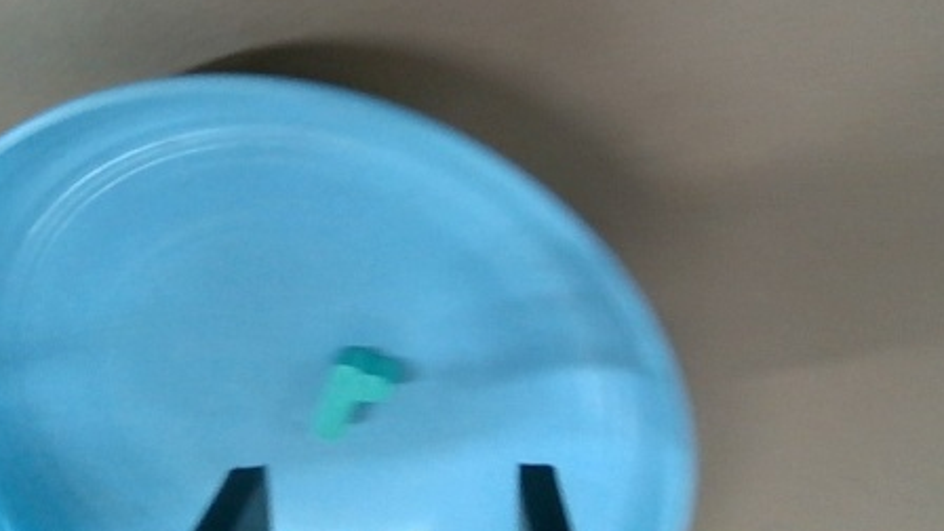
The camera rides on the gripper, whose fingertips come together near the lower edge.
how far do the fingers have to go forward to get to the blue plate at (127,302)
4.2 cm
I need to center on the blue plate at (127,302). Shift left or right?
Left
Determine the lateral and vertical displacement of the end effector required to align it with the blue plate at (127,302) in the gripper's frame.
6.9 cm to the left; 3.3 cm up
